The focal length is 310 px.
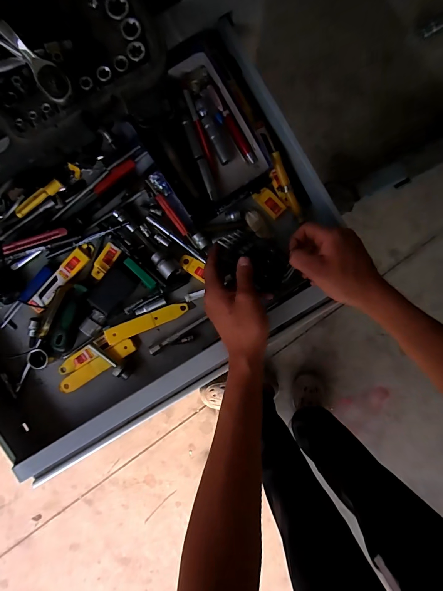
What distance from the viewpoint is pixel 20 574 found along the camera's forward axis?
111.6 cm

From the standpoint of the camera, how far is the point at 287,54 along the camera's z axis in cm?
103.8

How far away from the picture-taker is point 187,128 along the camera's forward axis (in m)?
0.443

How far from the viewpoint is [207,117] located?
0.445m

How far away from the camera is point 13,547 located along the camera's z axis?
3.766 ft

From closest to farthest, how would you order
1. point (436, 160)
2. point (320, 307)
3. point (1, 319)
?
point (320, 307), point (1, 319), point (436, 160)

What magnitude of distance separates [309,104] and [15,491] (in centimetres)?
173.1

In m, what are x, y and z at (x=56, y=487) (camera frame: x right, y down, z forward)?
(-0.607, 0.705, 1.127)

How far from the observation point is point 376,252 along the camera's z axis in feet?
3.648

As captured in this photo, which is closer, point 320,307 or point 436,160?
point 320,307

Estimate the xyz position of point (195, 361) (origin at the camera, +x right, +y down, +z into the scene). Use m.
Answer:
(-0.037, 0.092, 0.429)

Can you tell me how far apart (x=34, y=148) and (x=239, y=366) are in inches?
12.08

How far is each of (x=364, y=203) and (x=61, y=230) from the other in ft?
3.211

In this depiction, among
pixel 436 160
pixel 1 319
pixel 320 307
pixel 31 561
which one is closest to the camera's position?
pixel 320 307

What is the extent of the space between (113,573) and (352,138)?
6.051 feet

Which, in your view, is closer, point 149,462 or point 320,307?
point 320,307

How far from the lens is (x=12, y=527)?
1162 mm

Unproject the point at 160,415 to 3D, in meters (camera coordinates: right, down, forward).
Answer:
(-0.230, 0.455, 1.162)

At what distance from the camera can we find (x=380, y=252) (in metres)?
1.119

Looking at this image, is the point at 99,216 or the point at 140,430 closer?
the point at 99,216

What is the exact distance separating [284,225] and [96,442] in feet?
1.373

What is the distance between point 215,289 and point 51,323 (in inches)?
10.61

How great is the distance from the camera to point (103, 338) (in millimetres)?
470
